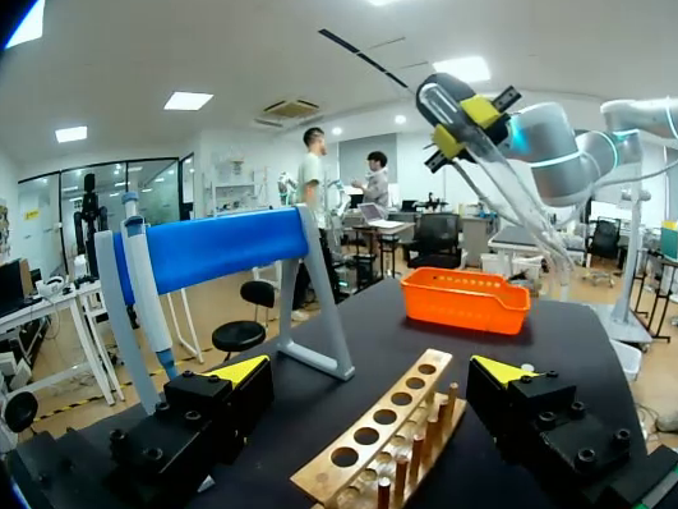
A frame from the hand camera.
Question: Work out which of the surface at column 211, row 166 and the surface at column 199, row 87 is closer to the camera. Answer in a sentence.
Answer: Looking at the surface at column 211, row 166 and the surface at column 199, row 87, the camera sits closer to the surface at column 199, row 87.

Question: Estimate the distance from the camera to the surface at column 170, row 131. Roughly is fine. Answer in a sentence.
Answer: Seen from the camera, the surface at column 170, row 131 lies at a depth of 387 cm.

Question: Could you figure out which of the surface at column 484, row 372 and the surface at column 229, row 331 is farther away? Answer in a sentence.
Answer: Measured from the camera, the farther of the surface at column 484, row 372 and the surface at column 229, row 331 is the surface at column 229, row 331.

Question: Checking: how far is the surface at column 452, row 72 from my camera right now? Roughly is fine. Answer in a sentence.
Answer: In camera coordinates, the surface at column 452, row 72 has a depth of 244 cm.

